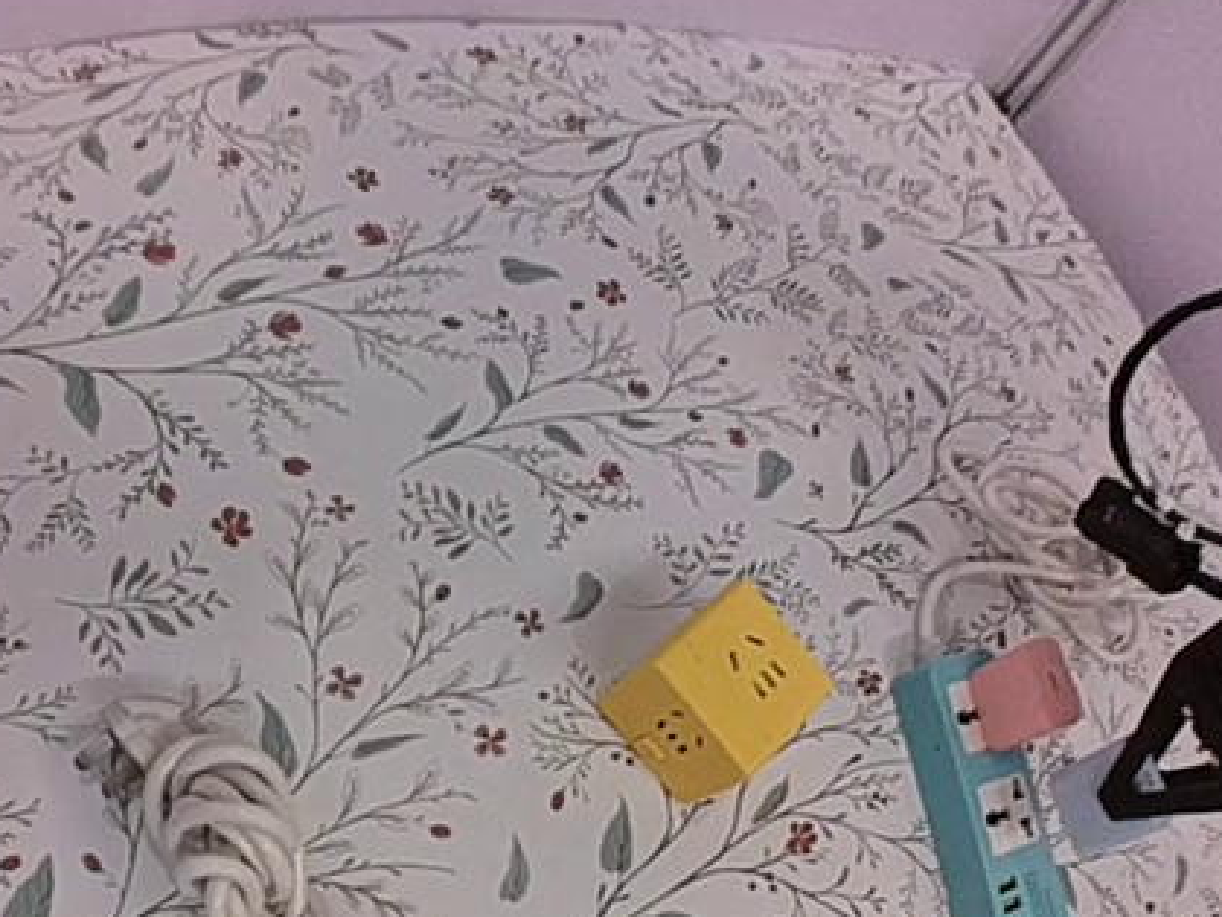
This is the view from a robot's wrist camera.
Prompt: Going left to right through the image, is the yellow cube plug located at (728, 691) the first of the yellow cube plug located at (728, 691) and the teal power strip you would count?
Response: yes

Prompt: Someone named the side of the teal power strip that the yellow cube plug located at (728, 691) is on and got it right. Which side did they name, right or left?
Response: left

Prompt: Scanning sideways across the image, starting from which edge, right or left, would the pink plug located at (1028, 697) turn up sooner?
Response: right

Prompt: Starting a slow upward pan at the bottom of the picture, which would a viewer see before the other: the teal power strip or the yellow cube plug located at (728, 691)?
Response: the teal power strip

